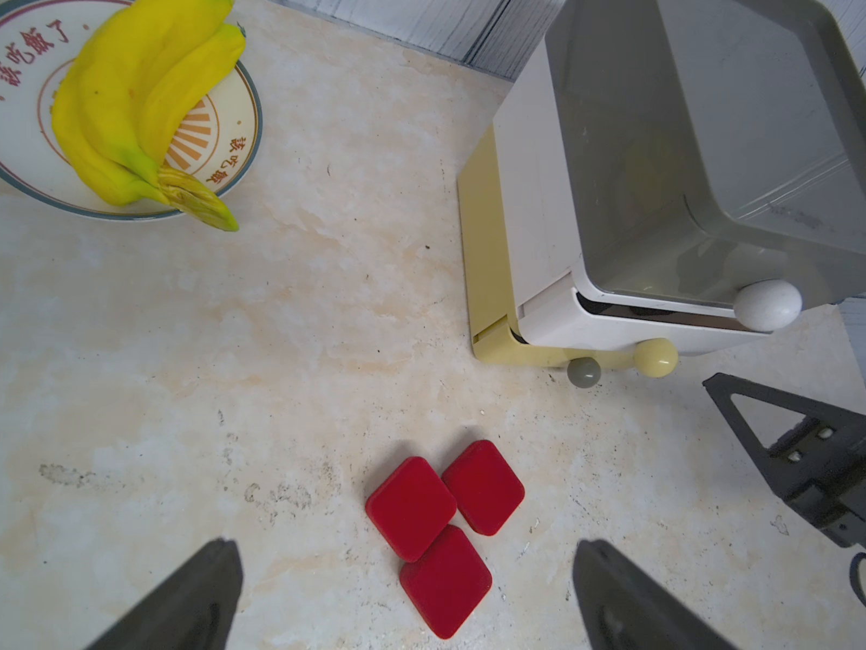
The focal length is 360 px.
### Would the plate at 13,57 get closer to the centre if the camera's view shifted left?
Yes.

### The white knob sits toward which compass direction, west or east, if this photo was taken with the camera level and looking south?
West.

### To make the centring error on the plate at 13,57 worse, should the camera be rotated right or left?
Right.

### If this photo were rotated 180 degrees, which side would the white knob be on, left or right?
Left.

